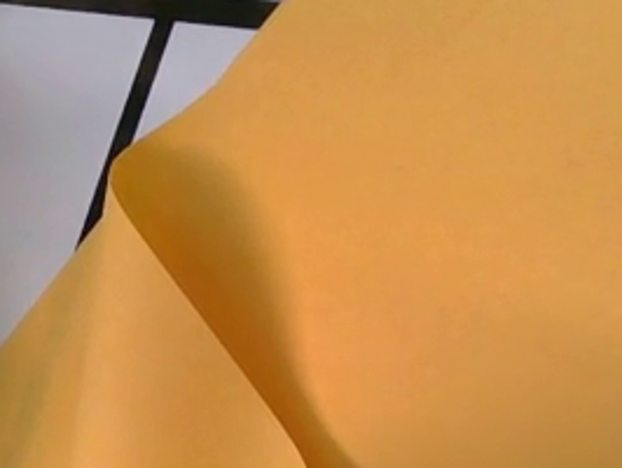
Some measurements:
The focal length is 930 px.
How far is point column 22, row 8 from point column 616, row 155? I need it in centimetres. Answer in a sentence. The distance from point column 22, row 8 to point column 616, row 155 is 9.9 centimetres.
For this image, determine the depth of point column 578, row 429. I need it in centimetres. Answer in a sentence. Looking through the camera, point column 578, row 429 is about 8.3 centimetres away.
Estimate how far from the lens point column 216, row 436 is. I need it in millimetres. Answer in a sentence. The depth of point column 216, row 436 is 103 millimetres.
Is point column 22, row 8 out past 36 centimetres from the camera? no
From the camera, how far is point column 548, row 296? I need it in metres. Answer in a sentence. From where the picture was taken, point column 548, row 296 is about 0.089 metres away.
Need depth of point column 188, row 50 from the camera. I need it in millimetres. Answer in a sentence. The camera sees point column 188, row 50 at a depth of 127 millimetres.
